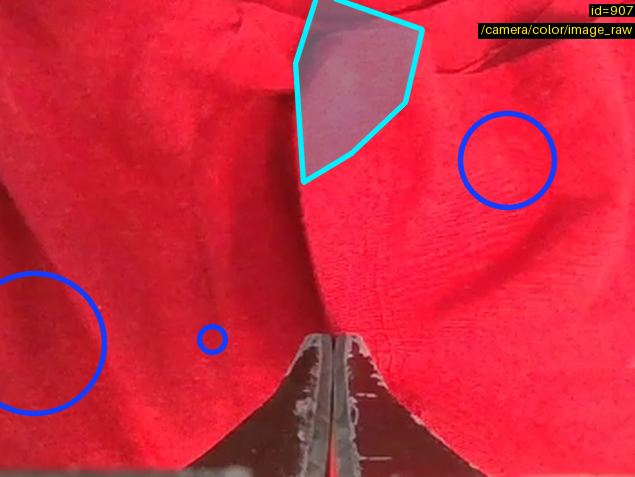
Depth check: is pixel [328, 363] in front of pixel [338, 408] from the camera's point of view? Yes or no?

no

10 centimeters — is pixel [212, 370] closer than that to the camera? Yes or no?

no

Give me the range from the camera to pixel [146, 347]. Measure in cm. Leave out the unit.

16.6

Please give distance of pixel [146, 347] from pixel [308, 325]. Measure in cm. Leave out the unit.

4.1

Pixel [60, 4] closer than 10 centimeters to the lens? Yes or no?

no

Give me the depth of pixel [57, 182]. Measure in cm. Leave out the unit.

15.8

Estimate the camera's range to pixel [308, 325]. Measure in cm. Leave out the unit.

18.1

